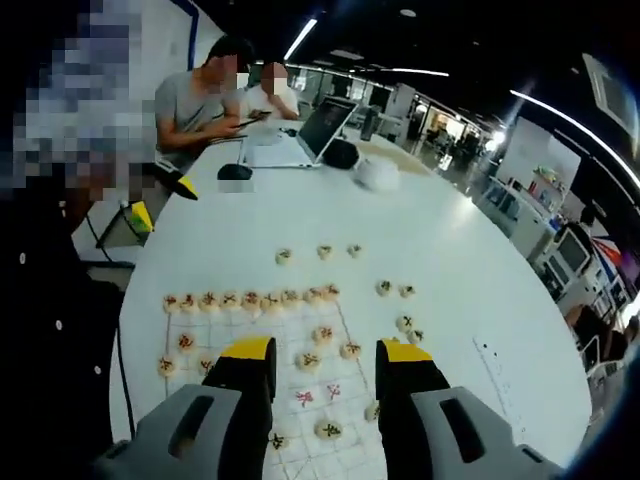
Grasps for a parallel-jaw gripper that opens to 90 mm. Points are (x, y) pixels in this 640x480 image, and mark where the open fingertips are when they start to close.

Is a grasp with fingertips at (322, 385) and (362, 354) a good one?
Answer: No

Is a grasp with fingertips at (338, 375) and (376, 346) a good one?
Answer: No

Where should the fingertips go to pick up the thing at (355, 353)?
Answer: [[341, 371], [358, 331]]

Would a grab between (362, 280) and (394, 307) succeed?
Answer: No

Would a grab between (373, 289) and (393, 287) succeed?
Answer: Yes

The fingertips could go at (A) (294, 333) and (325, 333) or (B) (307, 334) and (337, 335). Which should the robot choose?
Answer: B

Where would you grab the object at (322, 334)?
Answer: [[303, 339], [340, 332]]

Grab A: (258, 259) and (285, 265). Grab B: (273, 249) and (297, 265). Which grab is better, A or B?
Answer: B

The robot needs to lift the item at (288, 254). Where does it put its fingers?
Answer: [[271, 264], [295, 252]]

